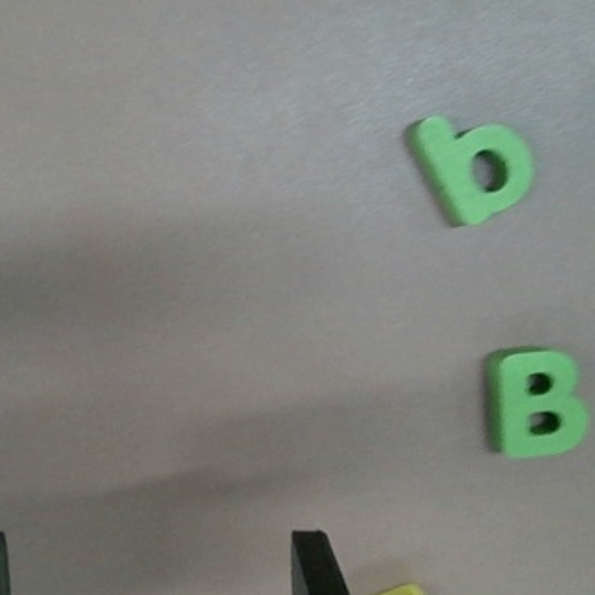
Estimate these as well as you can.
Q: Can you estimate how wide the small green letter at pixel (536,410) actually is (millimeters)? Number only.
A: 24
